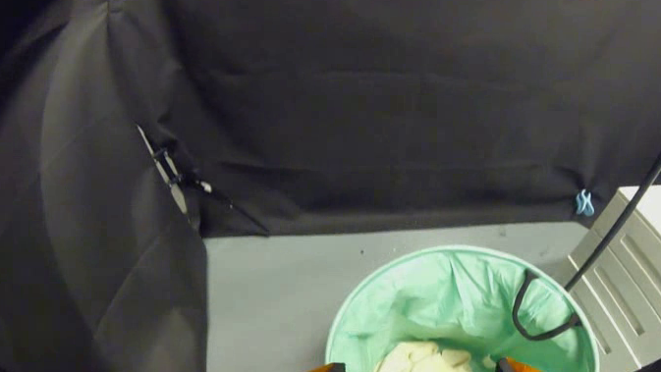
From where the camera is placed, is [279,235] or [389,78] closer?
[389,78]

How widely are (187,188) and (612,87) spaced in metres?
1.300

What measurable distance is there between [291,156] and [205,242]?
50.3cm

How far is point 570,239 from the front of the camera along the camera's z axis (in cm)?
101.1

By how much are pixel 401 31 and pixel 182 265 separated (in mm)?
883

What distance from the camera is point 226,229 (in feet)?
3.465

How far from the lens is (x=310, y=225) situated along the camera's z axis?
3.567 ft

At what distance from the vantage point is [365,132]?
2.752 feet

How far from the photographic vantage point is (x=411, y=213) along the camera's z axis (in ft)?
3.483

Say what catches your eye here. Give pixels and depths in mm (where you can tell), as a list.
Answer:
- grey ribbed case (651, 279): 350 mm
- round mint-green laundry hamper (393, 298)

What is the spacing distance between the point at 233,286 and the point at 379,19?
36.88 inches

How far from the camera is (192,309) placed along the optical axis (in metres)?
0.806

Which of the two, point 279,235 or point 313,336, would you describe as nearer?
point 313,336

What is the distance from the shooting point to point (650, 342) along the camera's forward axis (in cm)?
30.7

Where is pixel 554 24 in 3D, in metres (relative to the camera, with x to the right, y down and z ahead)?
(0.497, -0.502, 0.544)

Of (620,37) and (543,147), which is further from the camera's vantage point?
(543,147)

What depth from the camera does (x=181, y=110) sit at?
31.07 inches

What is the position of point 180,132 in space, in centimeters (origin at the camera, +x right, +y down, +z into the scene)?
(-43.3, -18.0, 81.2)
